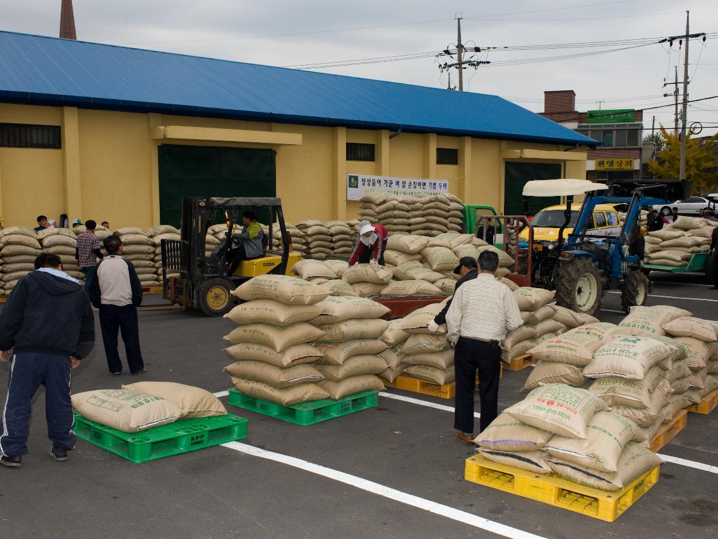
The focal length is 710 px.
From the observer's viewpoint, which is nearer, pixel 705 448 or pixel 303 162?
pixel 705 448

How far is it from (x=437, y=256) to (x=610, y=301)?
211 inches

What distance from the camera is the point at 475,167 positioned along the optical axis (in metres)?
29.2

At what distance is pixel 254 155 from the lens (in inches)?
879

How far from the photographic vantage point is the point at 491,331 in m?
6.23

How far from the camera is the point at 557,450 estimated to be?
5.22 metres

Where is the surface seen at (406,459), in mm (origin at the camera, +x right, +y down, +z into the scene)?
(416, 1650, 6140)

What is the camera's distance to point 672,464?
6.11m

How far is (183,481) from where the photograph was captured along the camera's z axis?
555cm

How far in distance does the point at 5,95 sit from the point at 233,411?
528 inches

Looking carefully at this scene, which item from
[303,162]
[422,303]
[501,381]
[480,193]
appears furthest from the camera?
[480,193]

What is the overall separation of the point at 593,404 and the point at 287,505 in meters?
2.50

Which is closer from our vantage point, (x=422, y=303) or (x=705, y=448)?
(x=705, y=448)

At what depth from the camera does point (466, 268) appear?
762cm

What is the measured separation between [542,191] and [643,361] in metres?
8.86

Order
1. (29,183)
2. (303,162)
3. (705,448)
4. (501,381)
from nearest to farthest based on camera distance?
(705,448) → (501,381) → (29,183) → (303,162)

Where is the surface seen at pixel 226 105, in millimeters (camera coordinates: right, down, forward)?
(-3975, -4902, 21158)

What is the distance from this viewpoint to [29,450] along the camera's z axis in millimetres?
6189

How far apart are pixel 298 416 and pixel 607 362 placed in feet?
9.84

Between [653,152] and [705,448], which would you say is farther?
[653,152]

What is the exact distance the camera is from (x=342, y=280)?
11358 mm

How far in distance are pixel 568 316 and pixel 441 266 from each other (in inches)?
119

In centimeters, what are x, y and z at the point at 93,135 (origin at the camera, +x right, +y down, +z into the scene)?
(-722, -364, 1915)
